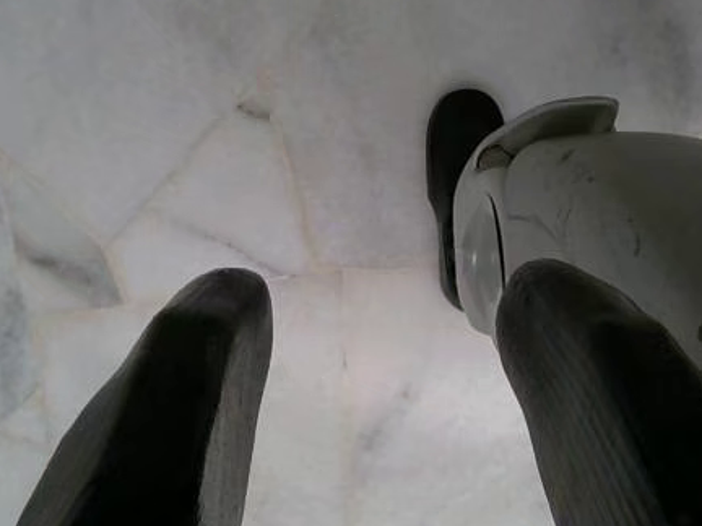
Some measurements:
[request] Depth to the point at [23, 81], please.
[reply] 631 mm
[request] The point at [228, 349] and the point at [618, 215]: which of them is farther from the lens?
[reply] The point at [618, 215]
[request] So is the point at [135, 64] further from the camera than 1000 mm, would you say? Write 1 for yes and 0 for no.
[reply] 0
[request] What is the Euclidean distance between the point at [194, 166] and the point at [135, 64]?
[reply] 110 mm
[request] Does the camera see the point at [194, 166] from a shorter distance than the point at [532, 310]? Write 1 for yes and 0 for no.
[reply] 0
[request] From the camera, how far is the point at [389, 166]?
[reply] 622 mm
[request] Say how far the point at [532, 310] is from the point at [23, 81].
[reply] 664 mm
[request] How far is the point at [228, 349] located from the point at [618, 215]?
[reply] 119 mm
